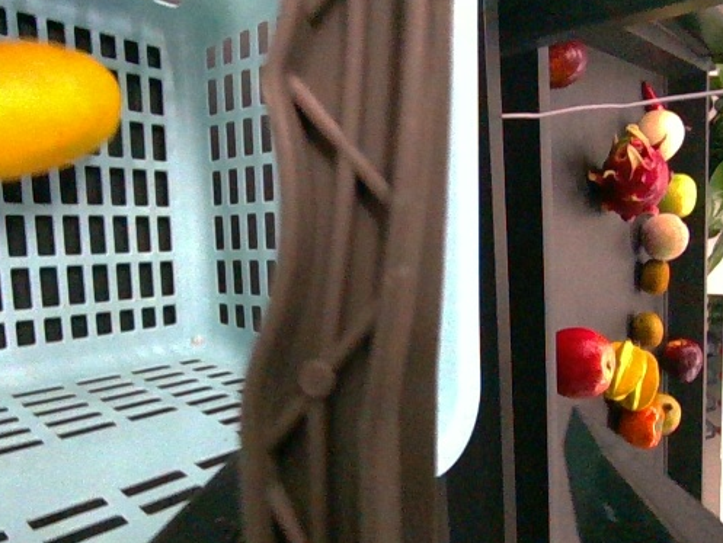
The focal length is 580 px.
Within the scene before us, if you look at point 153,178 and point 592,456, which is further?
point 153,178

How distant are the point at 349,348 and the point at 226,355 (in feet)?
1.016

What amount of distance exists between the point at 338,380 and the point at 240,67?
0.311 metres

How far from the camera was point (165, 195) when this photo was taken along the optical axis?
1.181ft

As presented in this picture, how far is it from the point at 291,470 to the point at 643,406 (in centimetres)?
102.0

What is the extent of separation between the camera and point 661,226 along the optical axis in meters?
1.009

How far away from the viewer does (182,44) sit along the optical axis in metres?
0.360

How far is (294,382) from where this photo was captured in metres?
0.066

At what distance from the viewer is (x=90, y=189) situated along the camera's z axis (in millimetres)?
328

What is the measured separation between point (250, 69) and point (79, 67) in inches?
3.69

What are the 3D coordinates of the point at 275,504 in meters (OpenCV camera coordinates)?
(-0.010, 0.026, 0.064)

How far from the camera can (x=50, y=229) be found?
31.3 cm

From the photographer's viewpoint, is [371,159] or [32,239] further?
[32,239]

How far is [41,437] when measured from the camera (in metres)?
0.242

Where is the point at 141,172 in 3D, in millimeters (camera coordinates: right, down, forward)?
(-129, -58, 349)

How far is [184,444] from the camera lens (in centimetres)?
24.4

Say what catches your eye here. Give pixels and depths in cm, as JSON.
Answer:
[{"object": "handle", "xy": [332, 319], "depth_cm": 6.5}]
